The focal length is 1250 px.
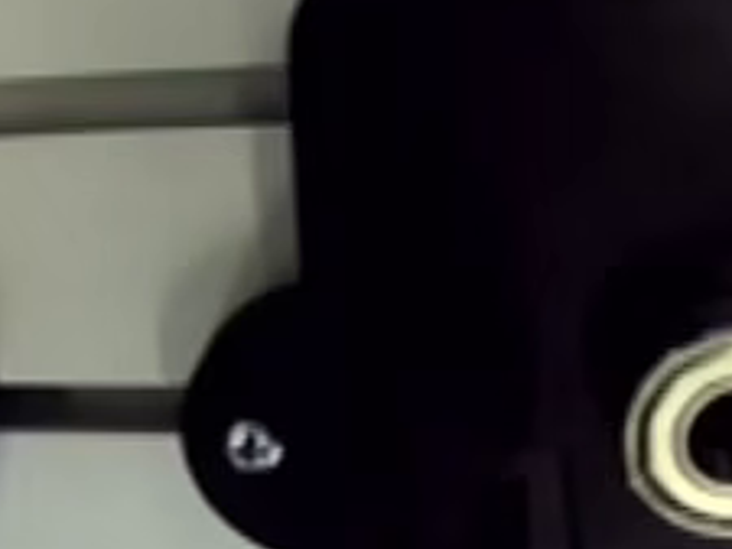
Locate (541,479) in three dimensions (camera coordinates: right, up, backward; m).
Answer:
(0.023, -0.027, -0.160)

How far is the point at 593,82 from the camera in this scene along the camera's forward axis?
0.163 metres

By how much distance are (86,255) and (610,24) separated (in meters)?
0.084

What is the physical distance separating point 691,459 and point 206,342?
7.4 cm

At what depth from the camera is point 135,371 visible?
0.632 feet

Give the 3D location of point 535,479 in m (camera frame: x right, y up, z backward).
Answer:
(0.022, -0.027, -0.160)

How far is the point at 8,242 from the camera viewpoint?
0.188 meters

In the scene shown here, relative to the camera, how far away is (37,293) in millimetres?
190

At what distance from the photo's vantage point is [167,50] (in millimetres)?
172

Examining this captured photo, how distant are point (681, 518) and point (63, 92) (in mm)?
111

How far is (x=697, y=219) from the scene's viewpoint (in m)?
0.169

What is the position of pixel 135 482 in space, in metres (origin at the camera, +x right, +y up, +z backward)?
(-0.038, -0.034, -0.202)

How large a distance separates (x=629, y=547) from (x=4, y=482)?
0.105 m

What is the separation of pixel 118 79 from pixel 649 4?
7.7 centimetres

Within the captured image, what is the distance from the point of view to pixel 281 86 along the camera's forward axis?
178 mm

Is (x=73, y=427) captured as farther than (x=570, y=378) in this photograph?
Yes

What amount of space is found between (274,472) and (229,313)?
0.081 ft

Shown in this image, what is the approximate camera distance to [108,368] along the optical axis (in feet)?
0.633

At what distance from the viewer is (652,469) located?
0.558 feet

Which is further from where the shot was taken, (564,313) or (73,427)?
(73,427)
